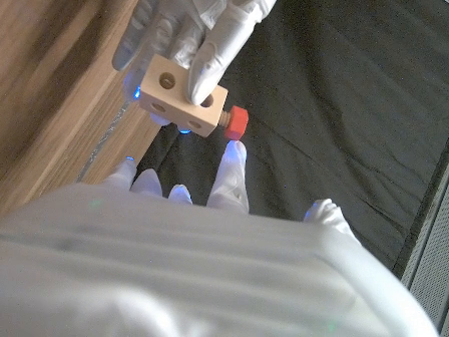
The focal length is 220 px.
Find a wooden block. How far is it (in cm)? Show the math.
Position in the image: (163, 101)
Endpoints: (143, 77), (220, 116)
Size in pixels = √((220 - 143)² + (116 - 77)²) = 86 px
Physical size ≈ 6.3 cm
Distance = focal length × physical size / size in pixels = 220 × 6.3 / 86 = 16.1 cm
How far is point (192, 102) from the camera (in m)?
0.166
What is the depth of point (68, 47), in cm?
21.3
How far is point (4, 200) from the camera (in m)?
0.239
